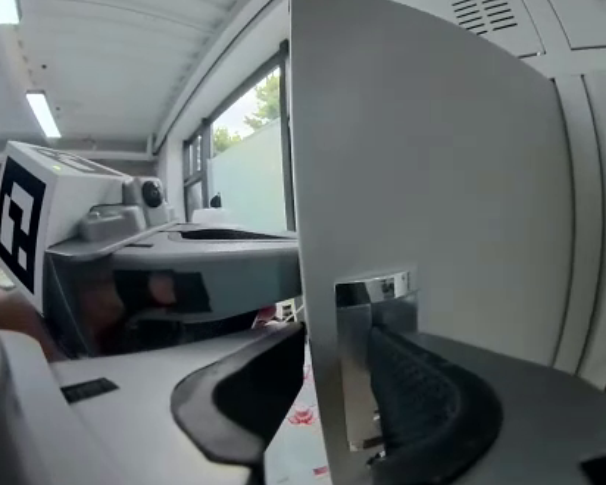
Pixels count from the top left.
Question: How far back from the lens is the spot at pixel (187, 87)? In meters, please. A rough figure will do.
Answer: 1.96 meters

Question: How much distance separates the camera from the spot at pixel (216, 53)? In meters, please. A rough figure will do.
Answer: 1.50 meters

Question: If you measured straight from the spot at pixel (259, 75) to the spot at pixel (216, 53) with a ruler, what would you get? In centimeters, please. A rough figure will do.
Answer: 43 centimeters

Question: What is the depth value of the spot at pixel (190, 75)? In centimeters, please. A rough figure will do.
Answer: 184 centimeters

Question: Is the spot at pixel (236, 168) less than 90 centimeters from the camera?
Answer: no

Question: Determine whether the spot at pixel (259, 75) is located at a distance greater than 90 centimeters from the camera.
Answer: yes

